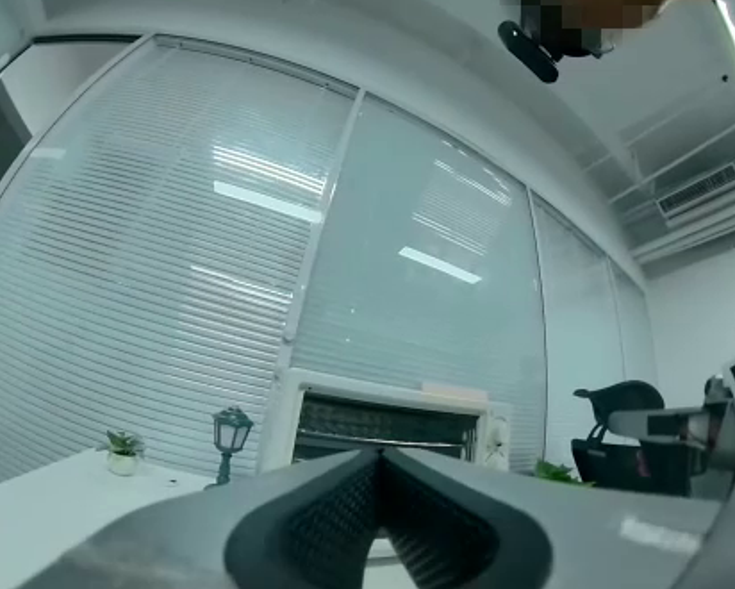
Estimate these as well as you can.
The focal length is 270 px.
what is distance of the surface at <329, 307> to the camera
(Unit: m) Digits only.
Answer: 0.728
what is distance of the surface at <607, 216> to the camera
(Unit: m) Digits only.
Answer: 1.923
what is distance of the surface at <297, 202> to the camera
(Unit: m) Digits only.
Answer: 0.794
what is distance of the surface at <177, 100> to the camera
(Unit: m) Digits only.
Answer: 0.744
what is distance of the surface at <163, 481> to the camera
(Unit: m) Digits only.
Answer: 0.390
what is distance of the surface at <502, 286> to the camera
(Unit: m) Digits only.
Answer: 1.028
